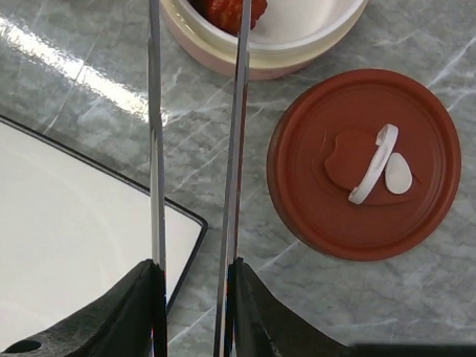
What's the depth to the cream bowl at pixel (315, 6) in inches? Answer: 9.3 inches
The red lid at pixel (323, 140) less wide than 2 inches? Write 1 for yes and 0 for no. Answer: 0
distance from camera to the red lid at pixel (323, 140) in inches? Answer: 9.6 inches
